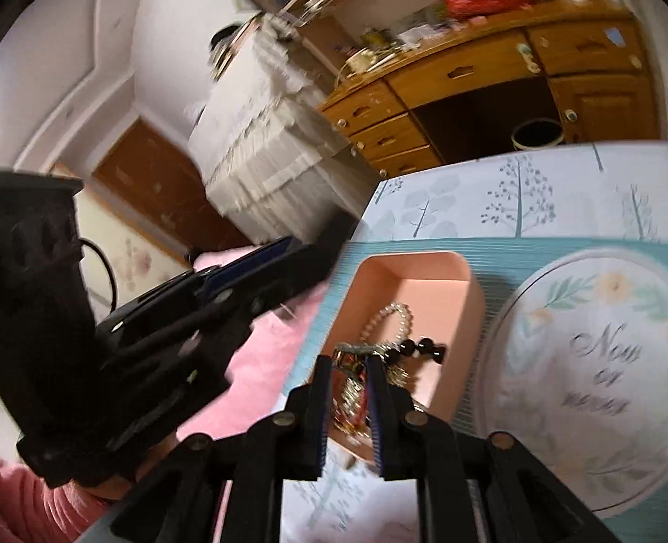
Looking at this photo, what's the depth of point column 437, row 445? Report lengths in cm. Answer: ~6.2 centimetres
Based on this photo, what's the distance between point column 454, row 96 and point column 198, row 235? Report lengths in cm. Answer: ~300.1 centimetres
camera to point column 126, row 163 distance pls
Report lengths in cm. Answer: ~241.5 centimetres
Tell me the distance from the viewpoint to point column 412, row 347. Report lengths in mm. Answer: ~224 millimetres
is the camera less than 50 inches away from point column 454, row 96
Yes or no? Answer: yes
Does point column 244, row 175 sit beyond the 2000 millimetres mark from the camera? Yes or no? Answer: no
